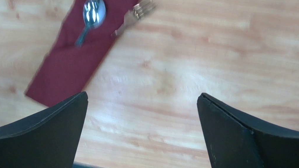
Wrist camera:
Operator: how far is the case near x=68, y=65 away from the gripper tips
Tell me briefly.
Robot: 21.8 cm away.
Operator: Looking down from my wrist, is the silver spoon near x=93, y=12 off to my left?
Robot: yes
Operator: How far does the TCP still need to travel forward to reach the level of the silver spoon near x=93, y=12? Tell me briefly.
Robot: Approx. 20.4 cm.
